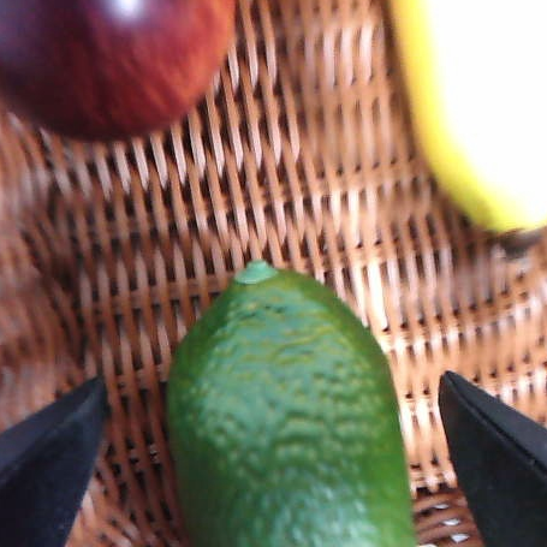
To push the brown wicker basket at (51, 261) off the farther of the photo's left and right edges, which side of it do I poke, right or left?
left
Taking min over x of the image's centre point and the brown wicker basket at (51, 261), which would be picked, the centre or the object?
the object
